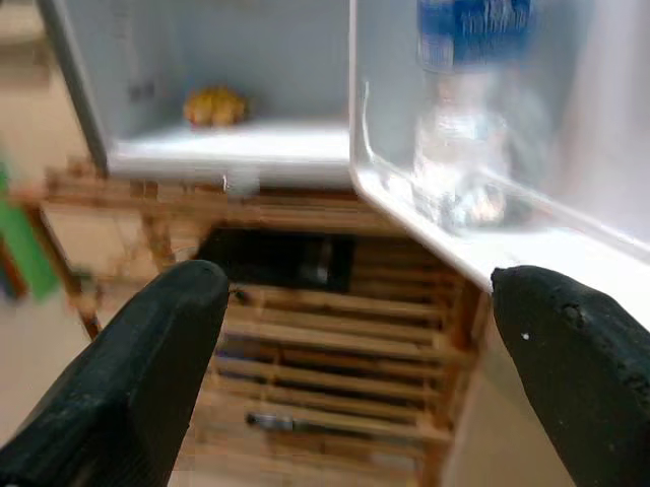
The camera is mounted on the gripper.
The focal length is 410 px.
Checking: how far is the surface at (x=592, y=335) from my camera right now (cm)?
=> approximately 6.7 centimetres
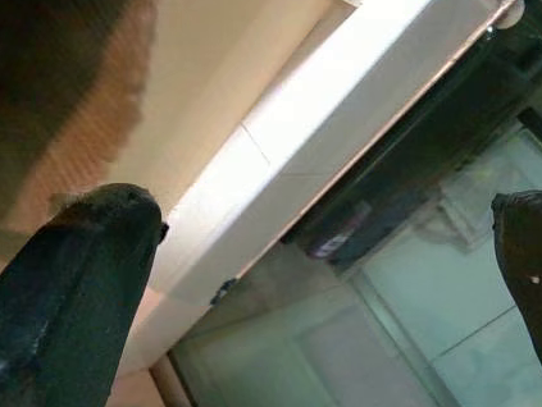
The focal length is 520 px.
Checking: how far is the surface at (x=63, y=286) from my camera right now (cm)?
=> approximately 6.7 centimetres
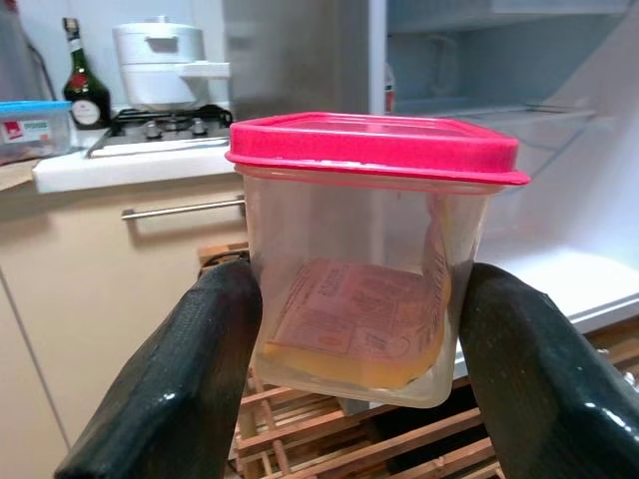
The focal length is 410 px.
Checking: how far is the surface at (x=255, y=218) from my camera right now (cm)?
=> approximately 9.3 centimetres
